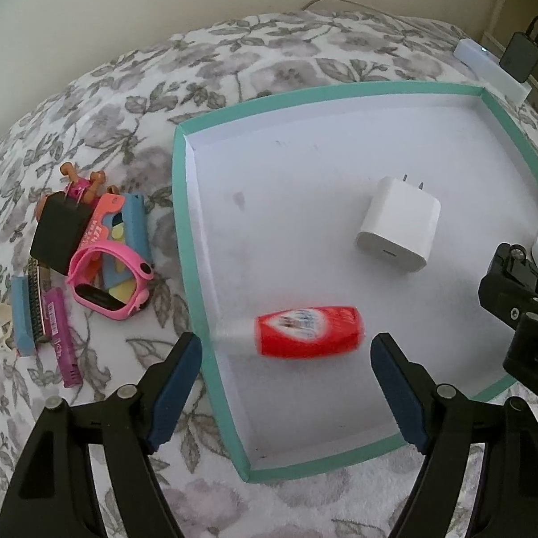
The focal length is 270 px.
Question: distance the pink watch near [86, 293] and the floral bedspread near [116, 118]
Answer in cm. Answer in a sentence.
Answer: The direct distance between the pink watch near [86, 293] and the floral bedspread near [116, 118] works out to 20.0 cm.

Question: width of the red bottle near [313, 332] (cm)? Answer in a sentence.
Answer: The red bottle near [313, 332] has a width of 2.3 cm.

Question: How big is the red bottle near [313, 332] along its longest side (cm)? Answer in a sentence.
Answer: At full length, the red bottle near [313, 332] measures close to 7.6 cm.

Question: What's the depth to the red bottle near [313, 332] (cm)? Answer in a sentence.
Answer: The range from the camera to the red bottle near [313, 332] is 12.6 cm.

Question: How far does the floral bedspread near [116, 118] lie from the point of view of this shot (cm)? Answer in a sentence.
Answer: In camera coordinates, the floral bedspread near [116, 118] has a depth of 22.5 cm.

